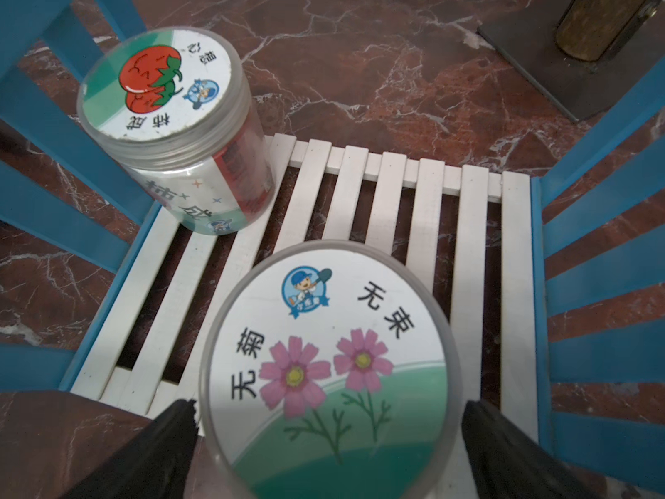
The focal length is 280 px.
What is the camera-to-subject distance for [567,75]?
277 millimetres

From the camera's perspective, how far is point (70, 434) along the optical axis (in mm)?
176

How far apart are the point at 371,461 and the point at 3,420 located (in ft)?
0.83

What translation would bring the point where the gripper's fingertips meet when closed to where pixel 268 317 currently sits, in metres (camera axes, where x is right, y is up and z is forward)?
(-0.022, 0.030, 0.001)

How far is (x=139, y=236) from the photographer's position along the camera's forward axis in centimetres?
20.5

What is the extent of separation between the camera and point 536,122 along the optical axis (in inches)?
10.31

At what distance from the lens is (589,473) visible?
16.2cm

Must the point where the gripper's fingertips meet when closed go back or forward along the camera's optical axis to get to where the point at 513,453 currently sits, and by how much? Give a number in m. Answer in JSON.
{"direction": "back", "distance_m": 0.023}

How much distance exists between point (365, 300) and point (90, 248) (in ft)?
0.59

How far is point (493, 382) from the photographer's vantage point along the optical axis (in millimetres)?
179

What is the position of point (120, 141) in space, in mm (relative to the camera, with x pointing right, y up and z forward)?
(-98, 46, 128)

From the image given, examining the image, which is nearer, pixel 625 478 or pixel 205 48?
pixel 625 478

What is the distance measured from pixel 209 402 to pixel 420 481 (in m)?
0.07

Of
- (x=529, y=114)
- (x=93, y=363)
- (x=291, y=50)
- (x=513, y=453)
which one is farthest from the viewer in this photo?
(x=291, y=50)

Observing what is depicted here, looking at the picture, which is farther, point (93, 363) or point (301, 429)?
point (93, 363)

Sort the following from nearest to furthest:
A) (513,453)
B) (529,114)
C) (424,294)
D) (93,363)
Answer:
(513,453), (424,294), (93,363), (529,114)

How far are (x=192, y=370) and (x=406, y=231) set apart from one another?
0.558ft

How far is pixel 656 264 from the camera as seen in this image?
0.385 feet

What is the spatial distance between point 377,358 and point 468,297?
4.69 inches

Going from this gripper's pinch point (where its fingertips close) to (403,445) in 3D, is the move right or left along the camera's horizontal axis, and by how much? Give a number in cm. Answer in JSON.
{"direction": "right", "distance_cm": 2.1}

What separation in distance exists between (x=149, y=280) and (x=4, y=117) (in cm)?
10.5

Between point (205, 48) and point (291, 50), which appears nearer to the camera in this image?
point (205, 48)

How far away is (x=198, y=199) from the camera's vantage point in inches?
6.51

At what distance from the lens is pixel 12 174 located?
128 mm

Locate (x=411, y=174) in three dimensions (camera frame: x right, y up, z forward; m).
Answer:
(0.063, 0.055, 0.224)

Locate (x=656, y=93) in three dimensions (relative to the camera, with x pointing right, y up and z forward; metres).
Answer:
(0.155, 0.069, 0.136)

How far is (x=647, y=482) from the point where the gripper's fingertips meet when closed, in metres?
0.12
